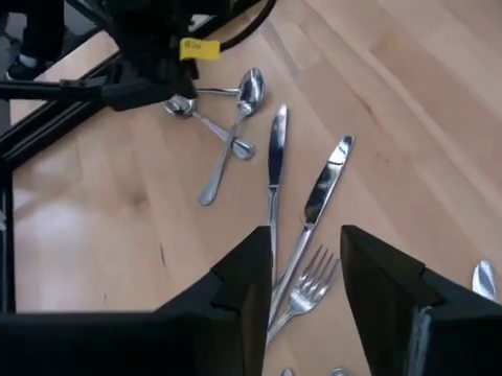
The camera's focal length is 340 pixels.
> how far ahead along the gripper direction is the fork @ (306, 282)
Something like 17.8 centimetres.
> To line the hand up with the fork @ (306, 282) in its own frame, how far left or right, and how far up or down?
Go 2.0 centimetres to the right and 14.6 centimetres down.
